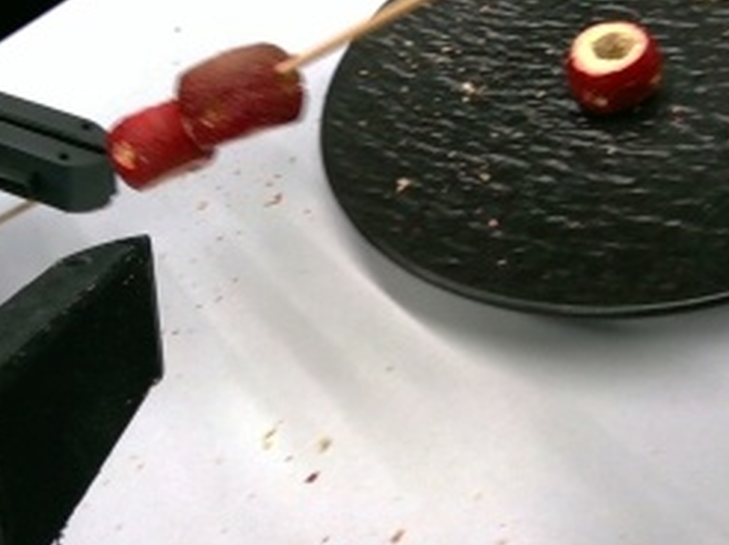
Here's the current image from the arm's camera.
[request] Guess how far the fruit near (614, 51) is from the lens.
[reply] Looking through the camera, the fruit near (614, 51) is about 21.8 cm away.
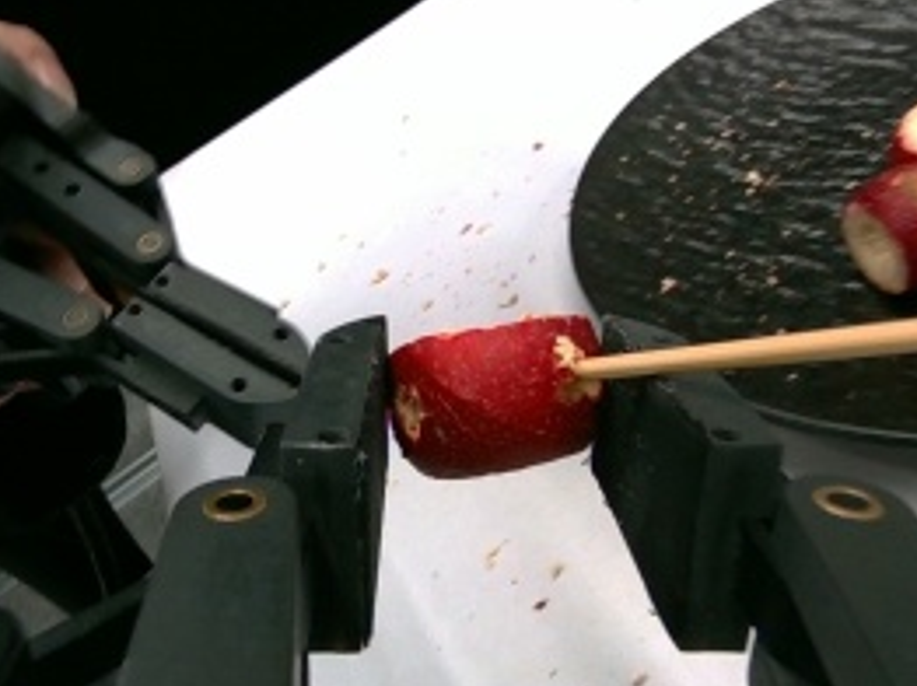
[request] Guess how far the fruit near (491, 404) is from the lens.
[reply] Looking through the camera, the fruit near (491, 404) is about 9.2 cm away.
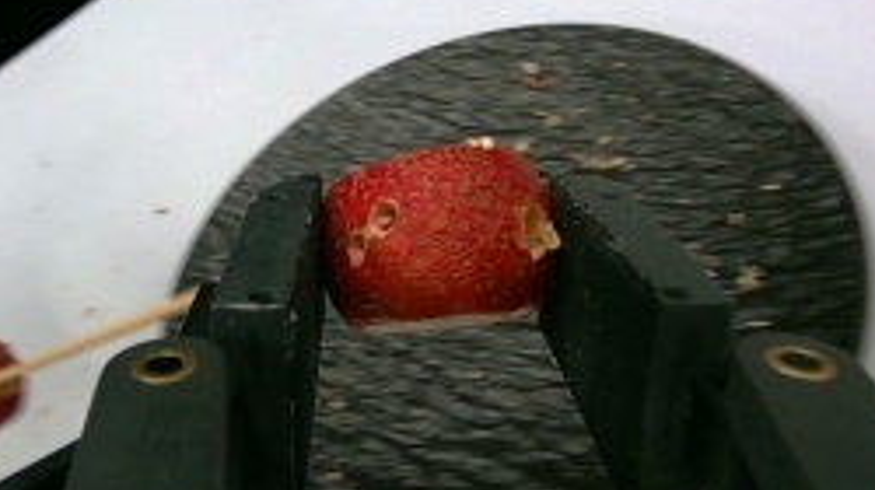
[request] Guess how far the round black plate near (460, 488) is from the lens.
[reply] Looking through the camera, the round black plate near (460, 488) is about 18.9 cm away.
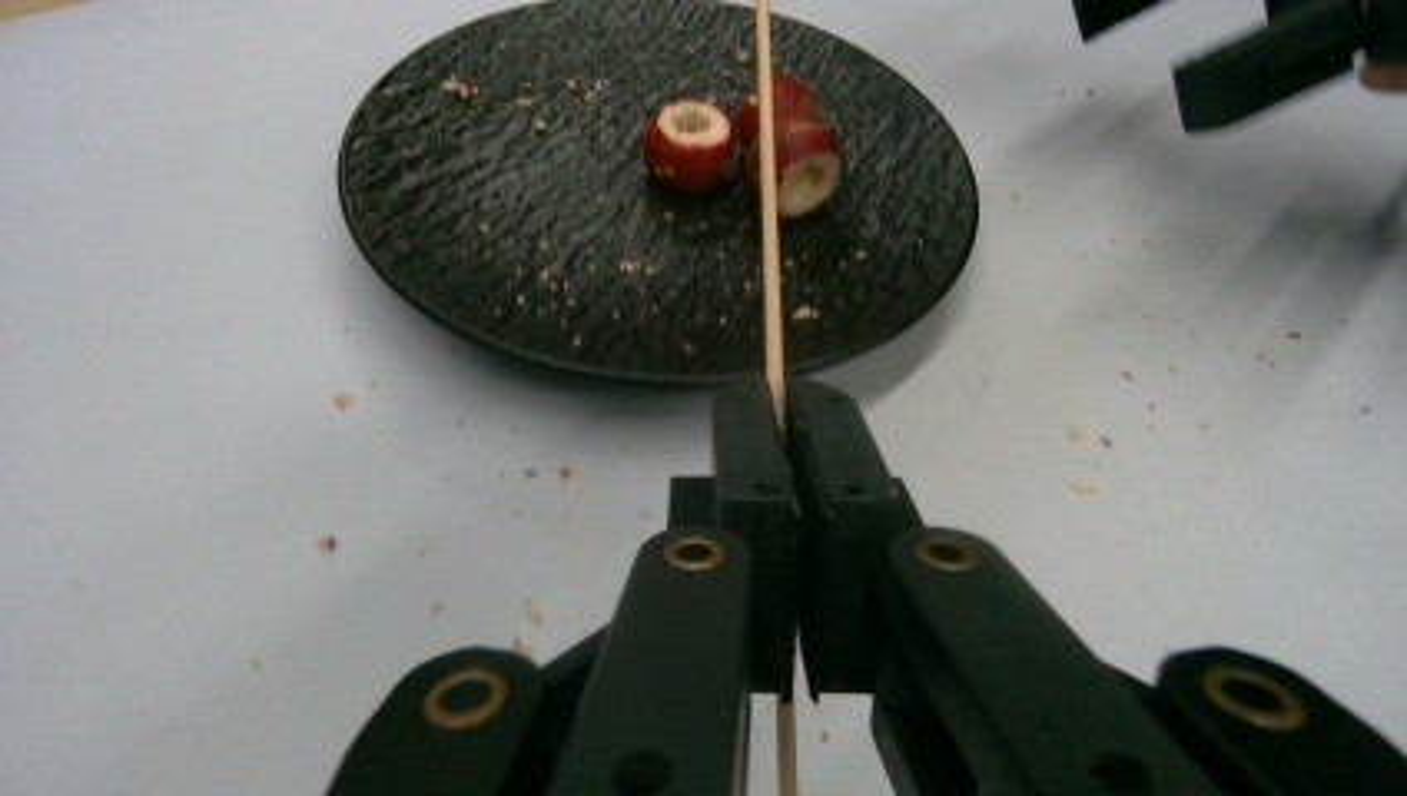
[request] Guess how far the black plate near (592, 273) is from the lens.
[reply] Looking through the camera, the black plate near (592, 273) is about 21.7 cm away.
